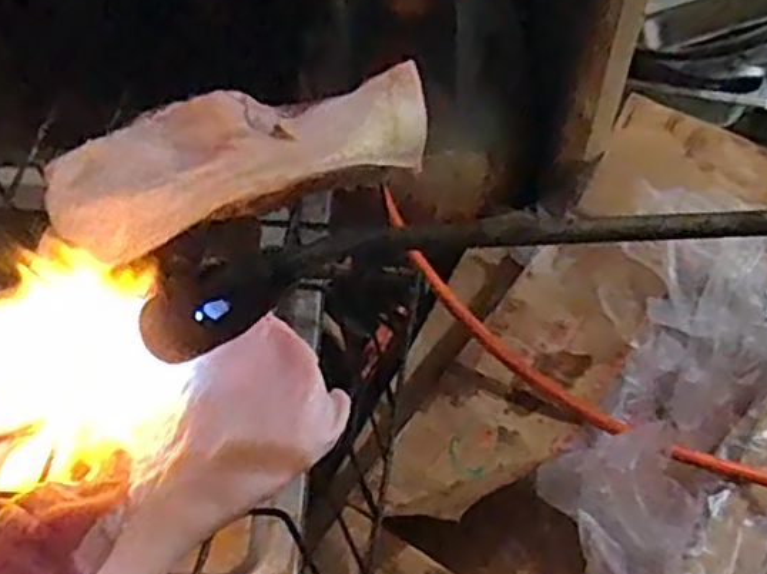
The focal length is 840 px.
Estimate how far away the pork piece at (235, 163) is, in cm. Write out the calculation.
Endpoints: (49, 216), (424, 95)
True size ~ 23.8 cm
Apparent size = sqrt((424 - 49)**2 + (216 - 95)**2) = 394 px
Depth = focal length * true size / apparent size = 840 * 23.8 / 394 = 50.7 cm
